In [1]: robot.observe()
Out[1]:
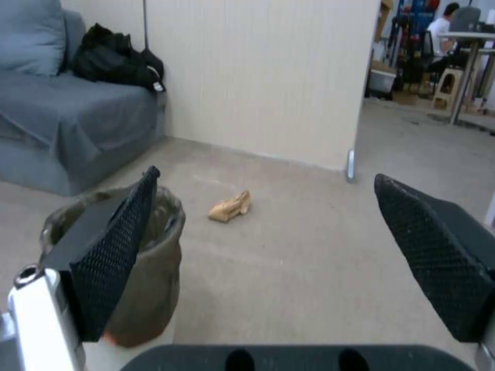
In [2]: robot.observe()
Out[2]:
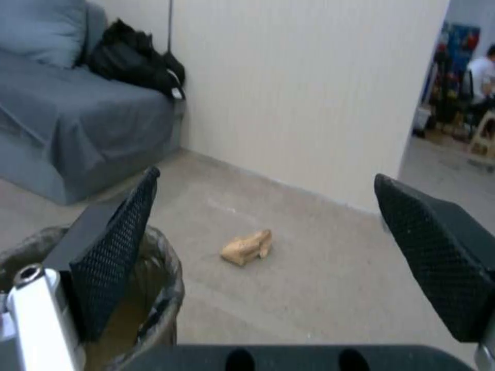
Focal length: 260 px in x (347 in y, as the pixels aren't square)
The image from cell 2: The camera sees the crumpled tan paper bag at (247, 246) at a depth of eight hundred forty-six millimetres.
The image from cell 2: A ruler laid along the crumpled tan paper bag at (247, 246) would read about one hundred eighty-six millimetres.
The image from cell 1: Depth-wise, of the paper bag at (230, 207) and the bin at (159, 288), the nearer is the bin.
